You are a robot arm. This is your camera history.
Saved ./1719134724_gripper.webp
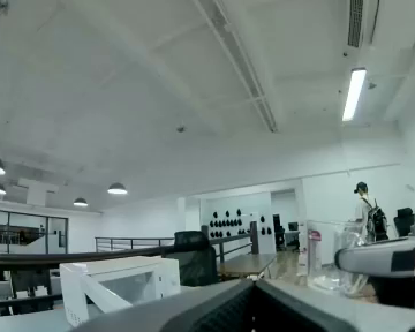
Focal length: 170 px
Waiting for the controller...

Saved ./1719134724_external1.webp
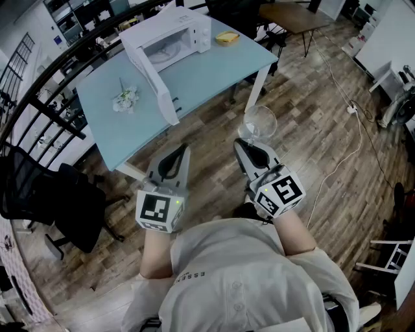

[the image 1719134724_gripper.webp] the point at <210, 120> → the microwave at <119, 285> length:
3.44 m.
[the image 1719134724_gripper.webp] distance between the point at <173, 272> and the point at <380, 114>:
4.55 m.
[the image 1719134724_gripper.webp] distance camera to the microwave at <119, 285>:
0.72 m.
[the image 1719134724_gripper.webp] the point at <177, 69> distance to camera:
2.74 m.
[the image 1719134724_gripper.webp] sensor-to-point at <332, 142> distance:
3.17 m.
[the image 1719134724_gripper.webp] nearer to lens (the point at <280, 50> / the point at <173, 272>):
The point at <173, 272>.
